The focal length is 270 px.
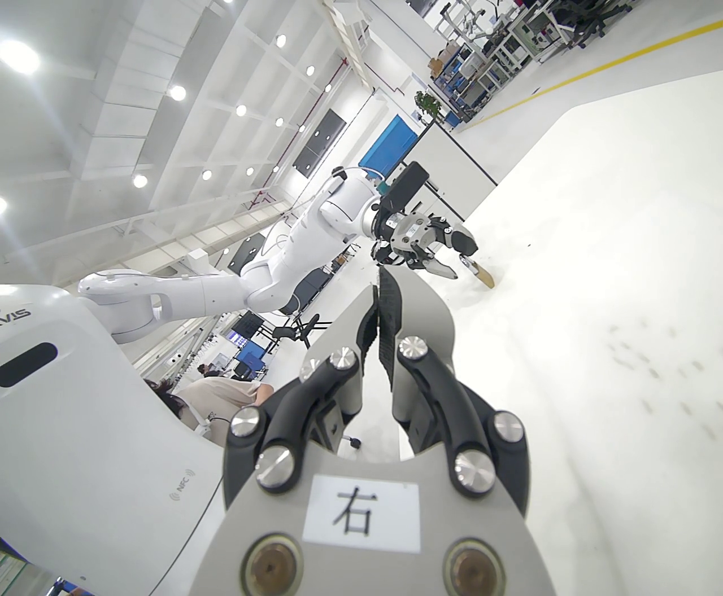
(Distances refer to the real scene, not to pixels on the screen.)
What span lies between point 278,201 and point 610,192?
6.316 metres

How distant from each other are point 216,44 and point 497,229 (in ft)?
13.305

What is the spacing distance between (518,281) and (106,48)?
3.605m

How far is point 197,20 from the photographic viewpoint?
2465 millimetres

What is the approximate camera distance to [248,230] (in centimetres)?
567.5

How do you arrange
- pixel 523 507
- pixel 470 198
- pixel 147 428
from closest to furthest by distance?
1. pixel 523 507
2. pixel 147 428
3. pixel 470 198

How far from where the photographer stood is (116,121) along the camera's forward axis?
2539 millimetres

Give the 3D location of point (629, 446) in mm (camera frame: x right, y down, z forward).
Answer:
(171, 102, 158)

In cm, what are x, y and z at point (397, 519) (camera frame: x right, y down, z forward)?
(0.7, 4.4, 4.9)

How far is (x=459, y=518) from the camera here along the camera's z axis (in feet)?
0.159

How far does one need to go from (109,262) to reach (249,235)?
2.500m

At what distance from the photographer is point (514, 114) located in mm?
3500

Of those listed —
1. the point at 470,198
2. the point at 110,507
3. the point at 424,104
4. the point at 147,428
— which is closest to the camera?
the point at 110,507

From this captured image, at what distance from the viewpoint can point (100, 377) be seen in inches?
12.54

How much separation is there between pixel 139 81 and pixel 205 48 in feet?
2.806

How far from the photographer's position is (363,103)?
5.382 meters

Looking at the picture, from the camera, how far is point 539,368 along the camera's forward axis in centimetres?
25.2

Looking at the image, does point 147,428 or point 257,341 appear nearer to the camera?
point 147,428

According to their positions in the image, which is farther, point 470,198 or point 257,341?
point 257,341

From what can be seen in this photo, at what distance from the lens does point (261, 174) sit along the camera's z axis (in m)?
5.746

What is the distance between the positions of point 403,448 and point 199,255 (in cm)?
534.6

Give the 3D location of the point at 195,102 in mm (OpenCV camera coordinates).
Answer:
(-2100, -2311, 3214)
